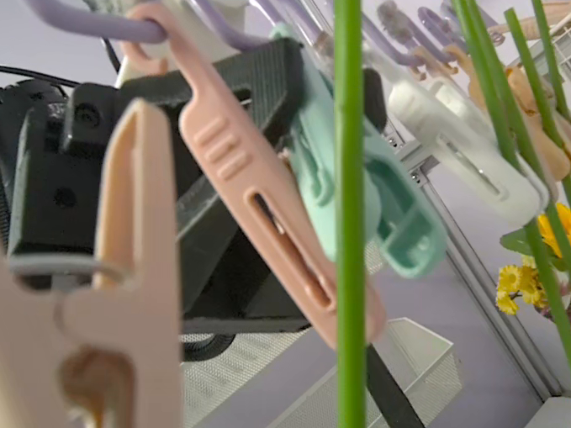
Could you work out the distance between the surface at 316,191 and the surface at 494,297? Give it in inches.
31.0 inches
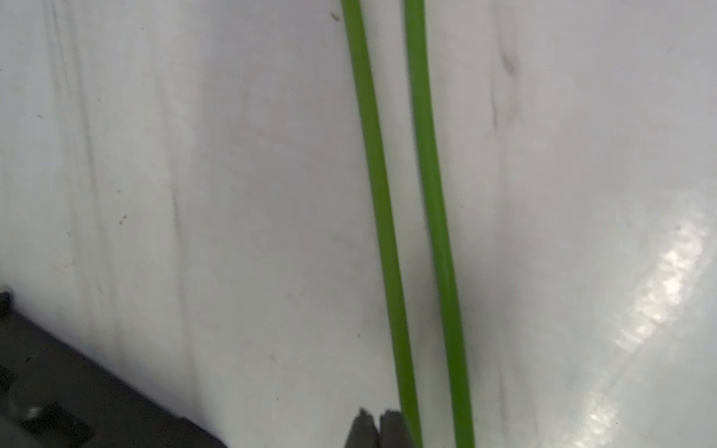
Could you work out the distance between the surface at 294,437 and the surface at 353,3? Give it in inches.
4.7 inches
